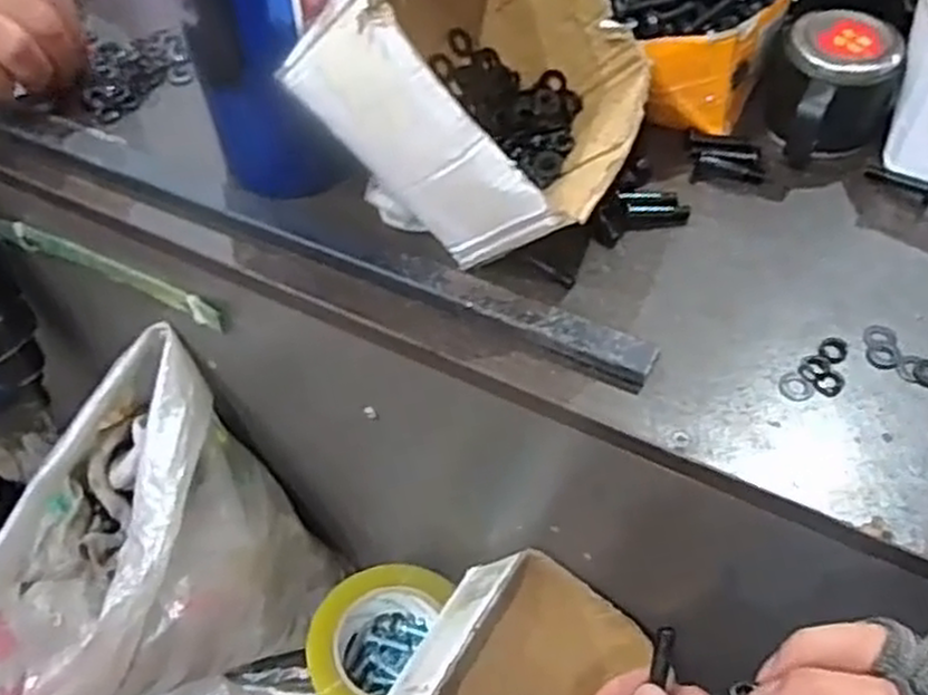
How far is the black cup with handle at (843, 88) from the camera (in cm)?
47.3
